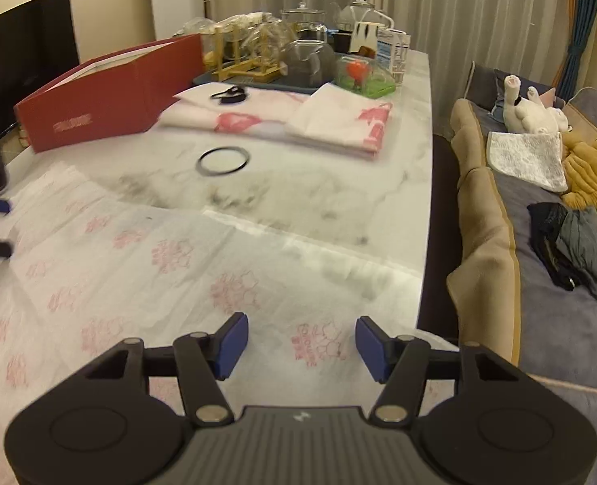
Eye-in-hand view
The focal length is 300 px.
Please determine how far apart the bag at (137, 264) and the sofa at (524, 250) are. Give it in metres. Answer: About 0.841 metres, straight-line.
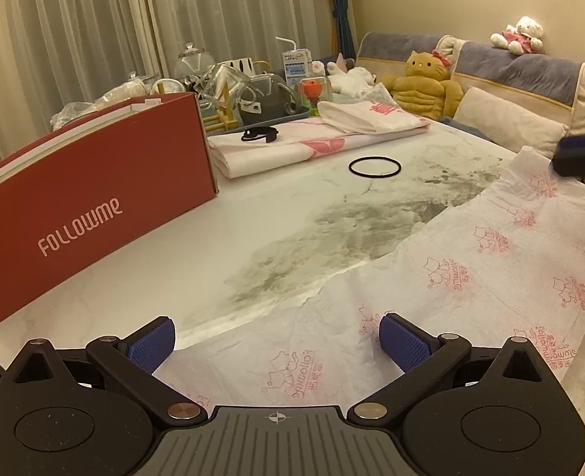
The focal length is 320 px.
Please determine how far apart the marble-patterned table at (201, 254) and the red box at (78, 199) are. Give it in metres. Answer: About 0.114 metres, straight-line.
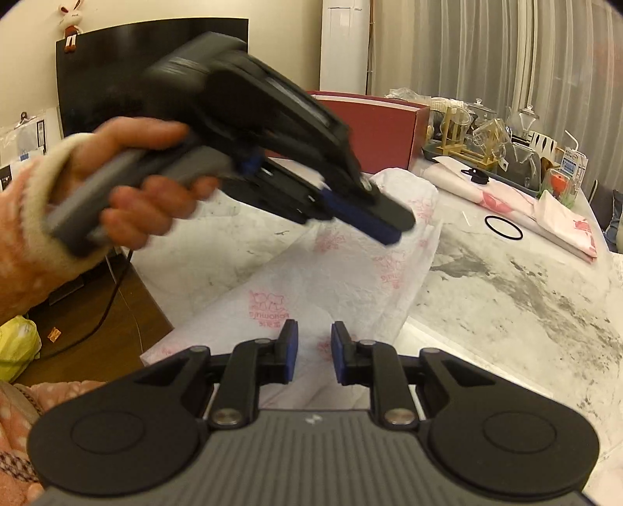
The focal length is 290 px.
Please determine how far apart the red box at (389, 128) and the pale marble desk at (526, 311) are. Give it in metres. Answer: About 0.296 metres, straight-line.
